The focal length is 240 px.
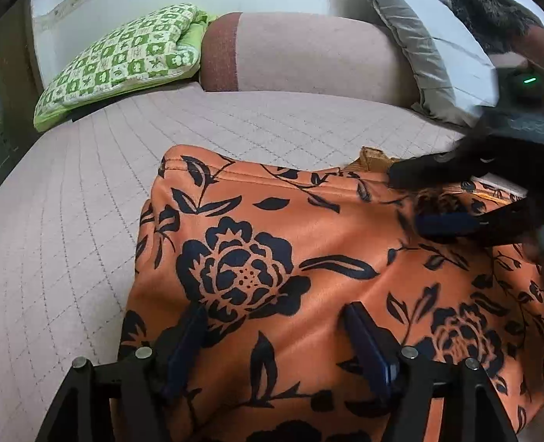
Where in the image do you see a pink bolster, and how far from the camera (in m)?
(307, 51), 0.439 m

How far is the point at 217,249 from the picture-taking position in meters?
0.14

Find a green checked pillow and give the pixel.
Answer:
[121, 62]

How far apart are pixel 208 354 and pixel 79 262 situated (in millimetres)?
164

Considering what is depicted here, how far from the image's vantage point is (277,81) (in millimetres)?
471

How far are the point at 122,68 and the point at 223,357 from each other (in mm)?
604

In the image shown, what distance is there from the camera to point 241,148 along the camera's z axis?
0.978ft

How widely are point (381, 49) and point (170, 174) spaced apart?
0.57m

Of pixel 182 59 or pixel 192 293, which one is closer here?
pixel 192 293

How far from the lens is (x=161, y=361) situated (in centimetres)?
6.6

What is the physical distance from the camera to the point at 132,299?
0.11 m

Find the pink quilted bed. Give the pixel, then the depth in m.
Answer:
(82,209), 0.215 m

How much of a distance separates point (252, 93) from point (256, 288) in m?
0.47

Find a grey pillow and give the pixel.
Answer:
(423, 47)

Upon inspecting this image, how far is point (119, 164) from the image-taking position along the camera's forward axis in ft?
0.92

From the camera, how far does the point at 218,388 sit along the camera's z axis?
0.09 metres

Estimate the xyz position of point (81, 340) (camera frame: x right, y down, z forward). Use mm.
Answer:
(-141, 83, 118)

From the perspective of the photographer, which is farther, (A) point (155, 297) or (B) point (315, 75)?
(B) point (315, 75)

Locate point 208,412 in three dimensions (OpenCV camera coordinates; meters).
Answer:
(-0.030, 0.088, 0.083)

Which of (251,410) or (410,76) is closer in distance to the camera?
(251,410)

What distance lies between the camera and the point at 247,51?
44.8 cm
